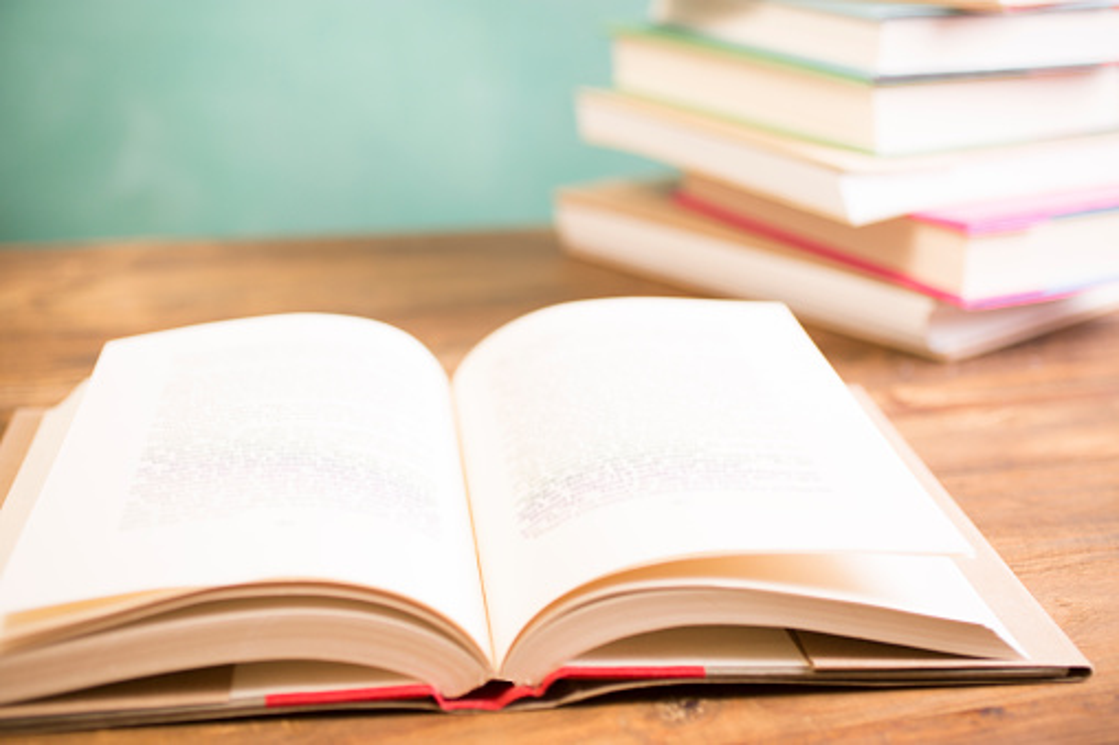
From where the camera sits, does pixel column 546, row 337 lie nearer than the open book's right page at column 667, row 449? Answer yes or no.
no
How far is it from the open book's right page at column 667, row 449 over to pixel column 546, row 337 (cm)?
around 10.9cm
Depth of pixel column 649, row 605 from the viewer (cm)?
around 54.0cm
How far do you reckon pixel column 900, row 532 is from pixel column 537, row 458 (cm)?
around 12.0cm
